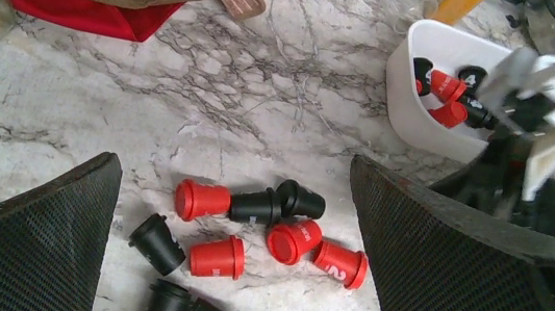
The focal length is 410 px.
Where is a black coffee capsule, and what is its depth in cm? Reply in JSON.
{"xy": [153, 240], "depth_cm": 31.6}
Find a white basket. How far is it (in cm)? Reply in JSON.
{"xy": [452, 49], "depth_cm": 53.1}
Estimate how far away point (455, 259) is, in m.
0.079
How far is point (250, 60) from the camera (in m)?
0.467
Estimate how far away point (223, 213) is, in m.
0.375
